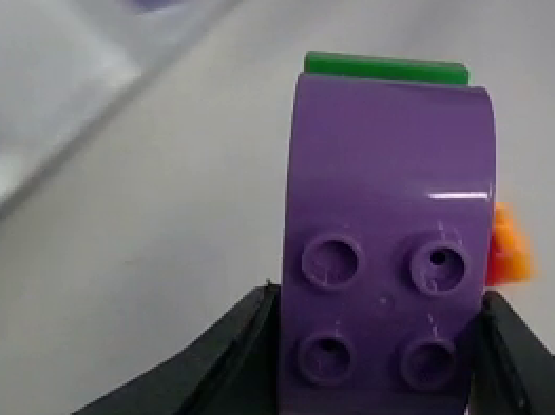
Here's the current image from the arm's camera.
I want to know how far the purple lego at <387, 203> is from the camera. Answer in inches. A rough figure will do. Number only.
5
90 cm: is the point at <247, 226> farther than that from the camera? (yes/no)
no
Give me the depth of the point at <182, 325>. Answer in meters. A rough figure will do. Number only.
0.37
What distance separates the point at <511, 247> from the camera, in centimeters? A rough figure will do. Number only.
45
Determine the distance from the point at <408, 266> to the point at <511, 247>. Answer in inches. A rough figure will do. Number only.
14
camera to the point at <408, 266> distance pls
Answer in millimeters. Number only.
125
